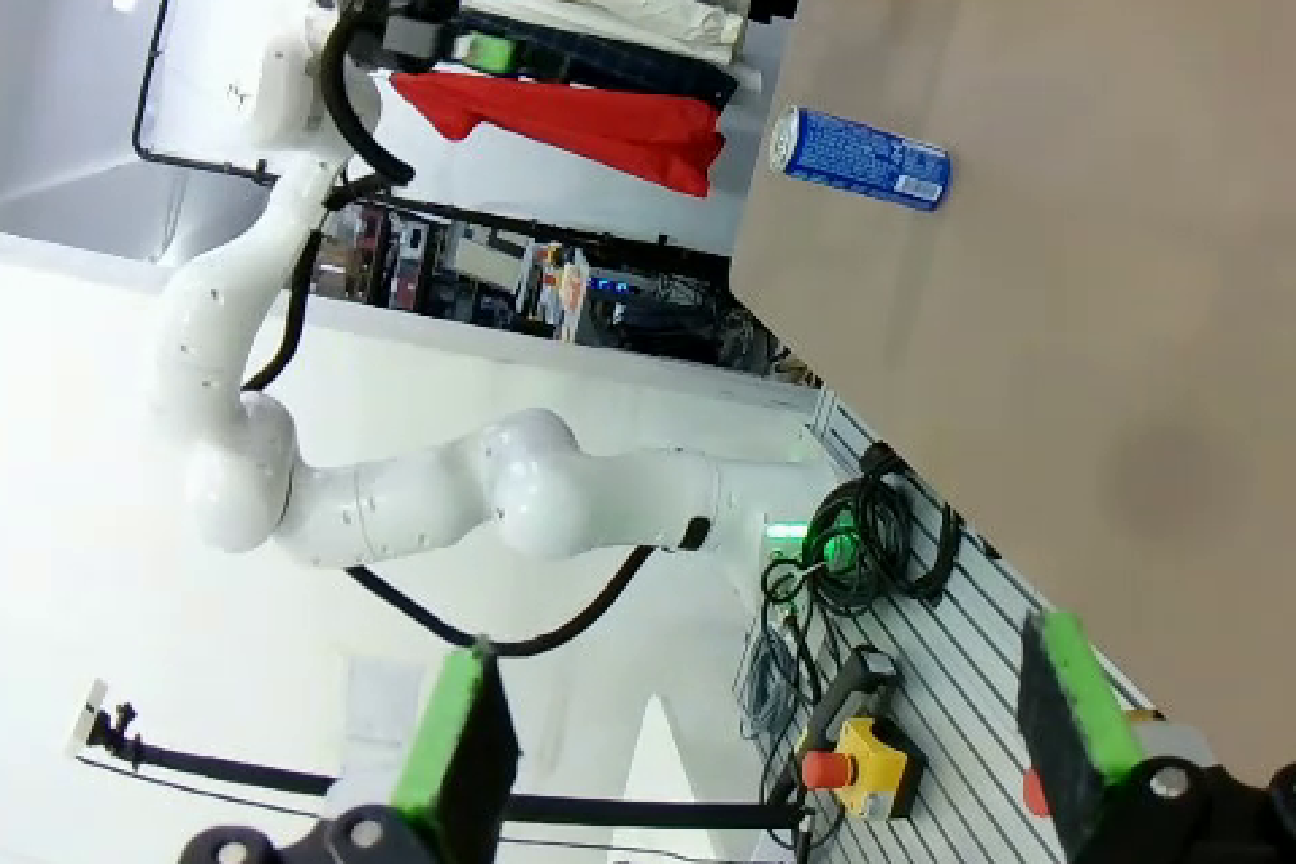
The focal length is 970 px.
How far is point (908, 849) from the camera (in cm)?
84.9
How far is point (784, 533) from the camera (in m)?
1.07
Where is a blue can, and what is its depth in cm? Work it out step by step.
Location: (824, 149)
Endpoints: (774, 136), (949, 181)
Apparent span = √((949 − 774)² + (181 − 136)²) = 181 px
Actual span ≈ 13.9 cm
Depth = focal length × actual span ÷ apparent span = 970 × 13.9 ÷ 181 = 74.5 cm
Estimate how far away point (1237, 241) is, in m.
0.45
